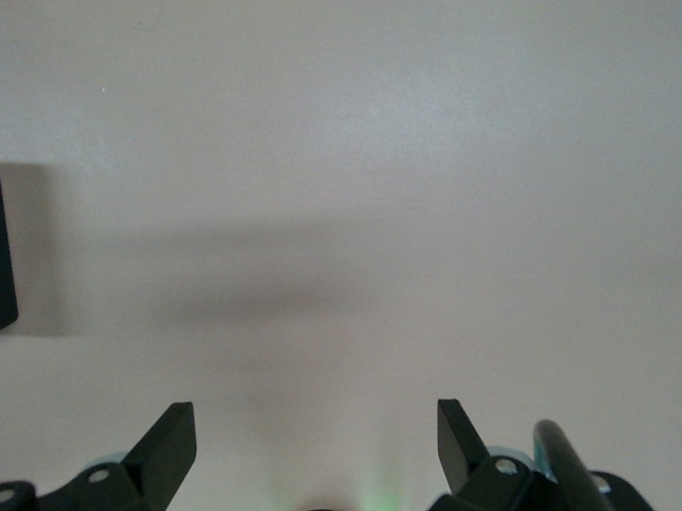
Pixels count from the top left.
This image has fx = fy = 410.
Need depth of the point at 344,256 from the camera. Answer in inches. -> 22.8in.
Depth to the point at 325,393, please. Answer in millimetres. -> 631mm.
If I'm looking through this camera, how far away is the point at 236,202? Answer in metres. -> 0.564m.
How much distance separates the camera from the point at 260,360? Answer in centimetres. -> 61.9cm.
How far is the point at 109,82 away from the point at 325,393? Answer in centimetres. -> 52.5cm.
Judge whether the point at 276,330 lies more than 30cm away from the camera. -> Yes.
